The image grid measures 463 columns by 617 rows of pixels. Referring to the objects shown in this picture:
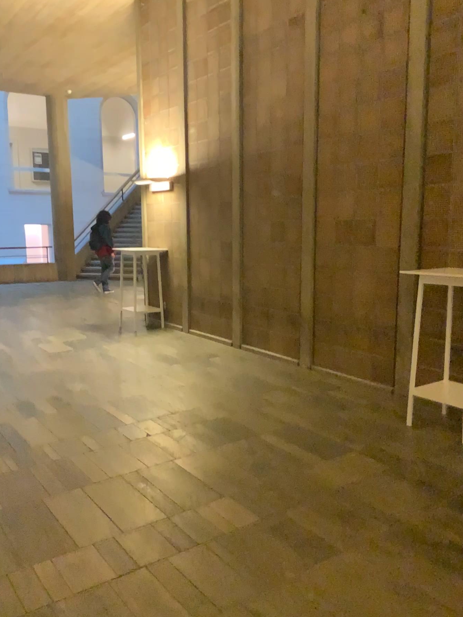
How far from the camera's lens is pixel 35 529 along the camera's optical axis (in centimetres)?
277

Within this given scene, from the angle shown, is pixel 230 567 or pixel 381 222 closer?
pixel 230 567

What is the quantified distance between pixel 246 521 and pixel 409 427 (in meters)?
1.78

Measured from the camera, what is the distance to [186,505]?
3.01 m

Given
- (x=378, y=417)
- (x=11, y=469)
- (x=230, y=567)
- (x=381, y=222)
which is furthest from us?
(x=381, y=222)

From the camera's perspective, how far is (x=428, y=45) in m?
4.34

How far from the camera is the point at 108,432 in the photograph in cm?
403

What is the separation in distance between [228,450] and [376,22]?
12.5 ft

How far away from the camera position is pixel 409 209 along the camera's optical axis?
4597mm

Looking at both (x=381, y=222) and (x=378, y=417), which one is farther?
(x=381, y=222)

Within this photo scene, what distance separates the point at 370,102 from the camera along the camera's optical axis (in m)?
4.87

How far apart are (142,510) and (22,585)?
74 cm

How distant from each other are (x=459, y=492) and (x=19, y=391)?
367cm

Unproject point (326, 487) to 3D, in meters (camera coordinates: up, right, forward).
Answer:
(-1.04, 0.55, 3.21)

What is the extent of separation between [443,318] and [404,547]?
219 cm

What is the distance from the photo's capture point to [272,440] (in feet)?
12.8

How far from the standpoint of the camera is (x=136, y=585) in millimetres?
2341

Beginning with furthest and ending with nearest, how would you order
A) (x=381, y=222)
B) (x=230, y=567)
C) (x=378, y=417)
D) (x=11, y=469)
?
(x=381, y=222), (x=378, y=417), (x=11, y=469), (x=230, y=567)

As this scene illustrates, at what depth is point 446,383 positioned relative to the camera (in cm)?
418

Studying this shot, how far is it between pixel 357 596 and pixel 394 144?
11.9 feet

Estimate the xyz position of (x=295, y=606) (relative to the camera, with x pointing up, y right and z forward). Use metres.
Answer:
(-1.19, 0.26, 2.22)

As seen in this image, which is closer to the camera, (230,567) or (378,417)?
(230,567)

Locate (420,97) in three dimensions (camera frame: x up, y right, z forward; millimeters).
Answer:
(1713, 1532, 4440)
